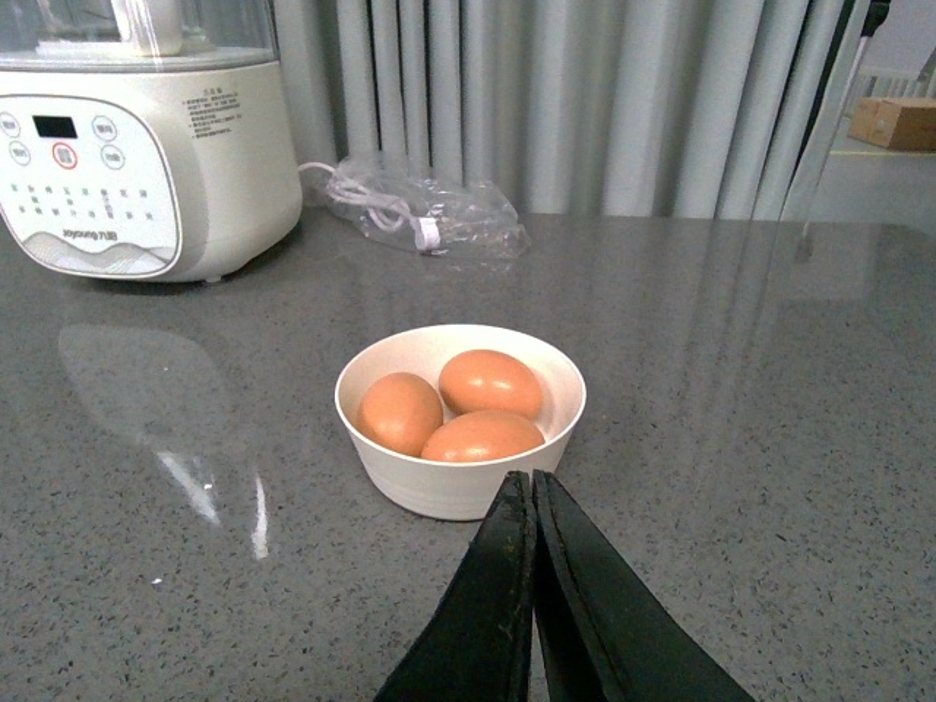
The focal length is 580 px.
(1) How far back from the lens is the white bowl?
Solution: 24.4 cm.
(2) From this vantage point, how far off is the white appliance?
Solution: 40.4 cm.
